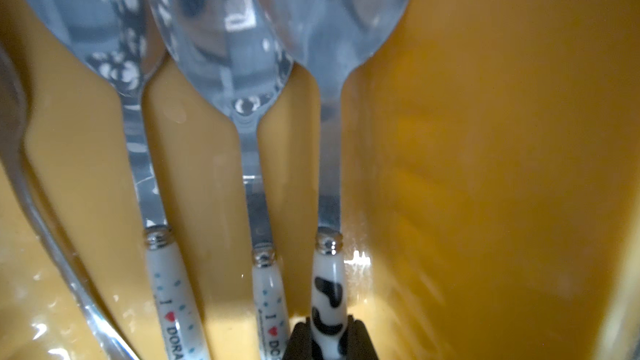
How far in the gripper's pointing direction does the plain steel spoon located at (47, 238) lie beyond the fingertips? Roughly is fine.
around 5mm
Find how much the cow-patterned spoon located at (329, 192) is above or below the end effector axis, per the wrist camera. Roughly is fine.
up: 54mm
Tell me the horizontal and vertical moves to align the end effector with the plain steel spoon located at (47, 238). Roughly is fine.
left: 94mm, then up: 38mm
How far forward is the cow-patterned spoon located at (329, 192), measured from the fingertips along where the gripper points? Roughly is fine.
around 5mm
